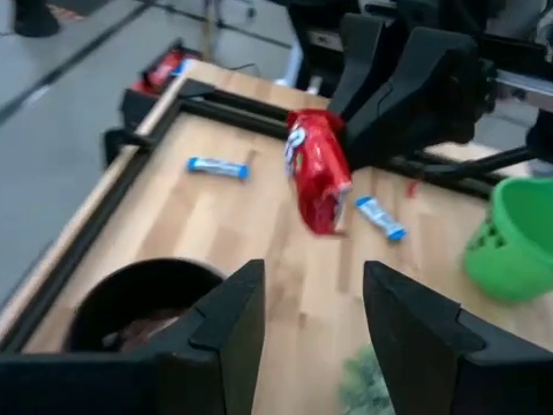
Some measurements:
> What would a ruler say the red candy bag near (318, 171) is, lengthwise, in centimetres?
5.5
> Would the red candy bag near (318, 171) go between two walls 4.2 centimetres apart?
yes
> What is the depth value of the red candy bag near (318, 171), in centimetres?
14.3
